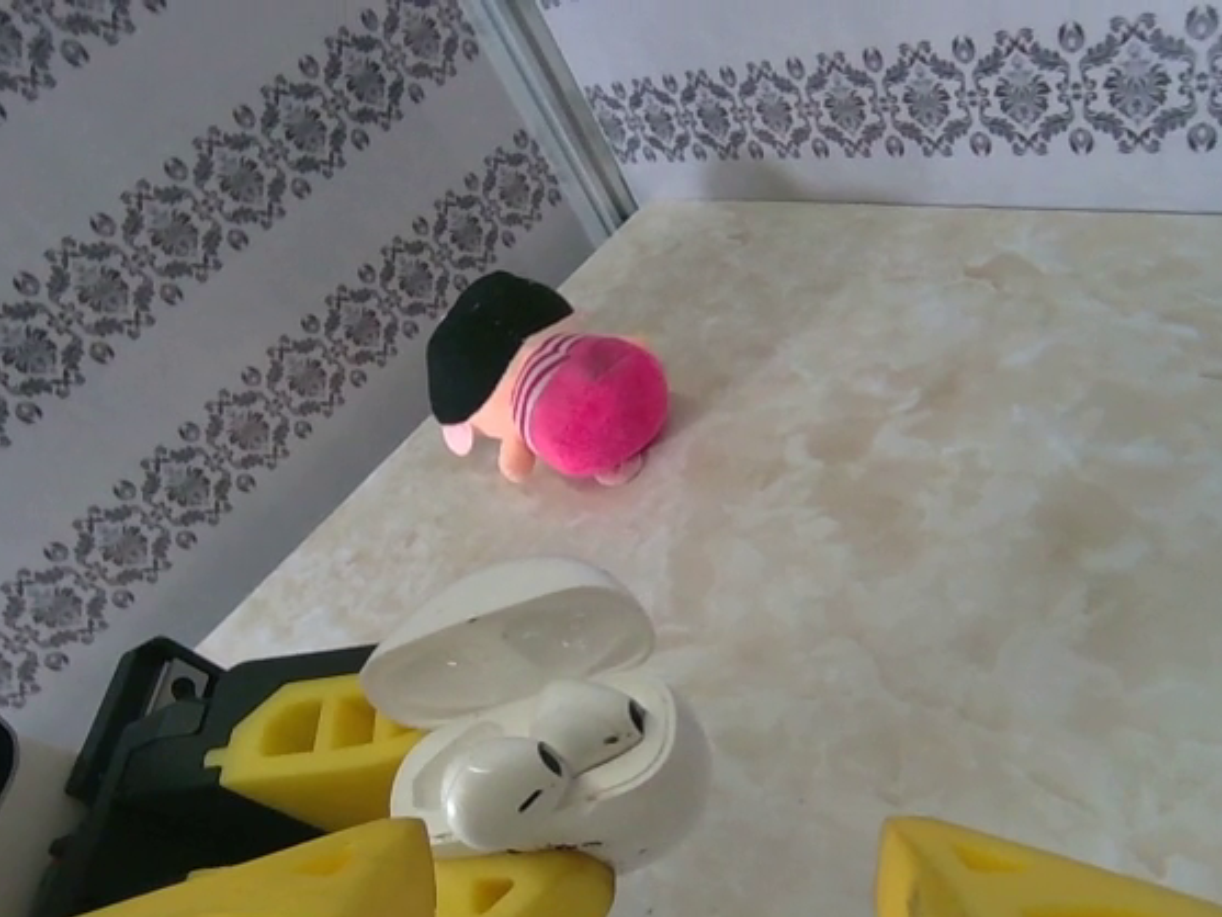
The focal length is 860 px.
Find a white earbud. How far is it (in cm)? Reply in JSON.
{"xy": [505, 784], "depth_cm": 12.5}
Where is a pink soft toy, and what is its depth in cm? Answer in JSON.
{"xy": [569, 395], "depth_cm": 49.5}
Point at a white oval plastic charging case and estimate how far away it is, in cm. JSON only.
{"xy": [514, 626], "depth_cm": 14.0}
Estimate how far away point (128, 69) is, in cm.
54.2
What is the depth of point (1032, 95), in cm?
46.2
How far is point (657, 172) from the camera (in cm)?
72.9
